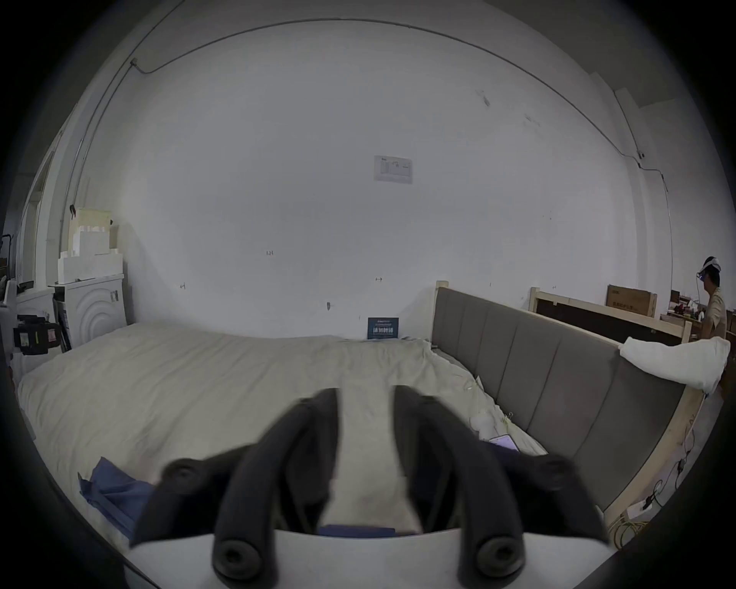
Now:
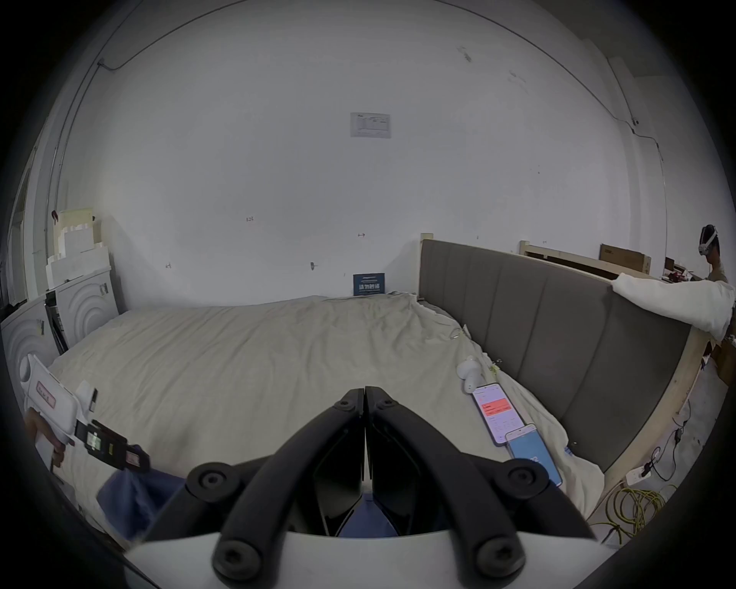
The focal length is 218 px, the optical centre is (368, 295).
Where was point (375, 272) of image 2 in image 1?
[389, 317]
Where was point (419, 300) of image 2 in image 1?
[432, 348]
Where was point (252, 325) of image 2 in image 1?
[267, 361]
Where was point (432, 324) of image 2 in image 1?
[446, 375]
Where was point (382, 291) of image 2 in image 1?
[395, 336]
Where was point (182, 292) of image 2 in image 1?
[194, 315]
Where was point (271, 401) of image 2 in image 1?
hidden
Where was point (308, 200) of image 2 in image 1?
[329, 241]
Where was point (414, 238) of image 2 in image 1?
[430, 285]
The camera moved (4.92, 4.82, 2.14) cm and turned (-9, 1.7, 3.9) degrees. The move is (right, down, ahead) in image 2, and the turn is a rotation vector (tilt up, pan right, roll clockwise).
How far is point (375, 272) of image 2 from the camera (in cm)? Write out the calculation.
Same point in image 1: (389, 317)
Lens distortion: small
Without the rotation = (389, 317) rotated by (9, -1.7, -3.9) degrees = (383, 281)
Parallax in y = 281 − 272 = 9 px, too small to triangulate
Estimated depth ≈ 120.5 cm
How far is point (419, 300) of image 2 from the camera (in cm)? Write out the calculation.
Same point in image 1: (432, 348)
Lens distortion: small
Without the rotation = (432, 348) rotated by (9, -1.7, -3.9) degrees = (426, 308)
Parallax in y = 308 − 300 = 8 px, too small to triangulate
Estimated depth ≈ 99.3 cm
